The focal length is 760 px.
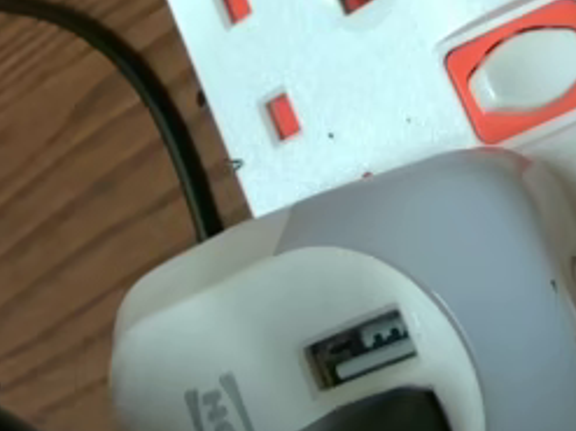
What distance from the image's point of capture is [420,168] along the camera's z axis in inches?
3.42

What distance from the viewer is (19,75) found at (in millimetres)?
196

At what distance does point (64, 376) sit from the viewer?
19.7 centimetres

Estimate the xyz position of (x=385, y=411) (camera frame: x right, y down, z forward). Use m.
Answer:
(0.010, 0.019, 0.075)

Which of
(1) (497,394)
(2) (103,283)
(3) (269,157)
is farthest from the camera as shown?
(2) (103,283)

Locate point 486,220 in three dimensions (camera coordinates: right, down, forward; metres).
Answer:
(0.021, 0.000, 0.079)

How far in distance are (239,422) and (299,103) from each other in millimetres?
52

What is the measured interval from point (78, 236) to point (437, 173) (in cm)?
12.5

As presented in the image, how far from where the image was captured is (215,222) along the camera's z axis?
166 millimetres

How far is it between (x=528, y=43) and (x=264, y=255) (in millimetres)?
49

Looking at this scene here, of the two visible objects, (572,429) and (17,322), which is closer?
(572,429)

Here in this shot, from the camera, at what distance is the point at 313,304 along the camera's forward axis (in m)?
0.09

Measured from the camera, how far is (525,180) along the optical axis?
8.4cm

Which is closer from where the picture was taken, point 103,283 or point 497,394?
point 497,394

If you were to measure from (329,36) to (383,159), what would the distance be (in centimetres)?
2.2

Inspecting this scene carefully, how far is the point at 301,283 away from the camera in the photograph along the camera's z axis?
0.284 feet

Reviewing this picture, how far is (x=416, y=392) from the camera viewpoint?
7.8 centimetres

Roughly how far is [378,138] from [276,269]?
0.04m

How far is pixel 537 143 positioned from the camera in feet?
0.34

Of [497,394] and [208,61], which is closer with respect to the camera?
[497,394]

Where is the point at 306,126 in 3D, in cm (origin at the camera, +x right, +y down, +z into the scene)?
(0.3, -1.4, 12.3)

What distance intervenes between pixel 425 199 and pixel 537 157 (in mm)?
29

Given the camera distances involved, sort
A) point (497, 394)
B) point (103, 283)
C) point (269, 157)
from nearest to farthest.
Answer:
1. point (497, 394)
2. point (269, 157)
3. point (103, 283)
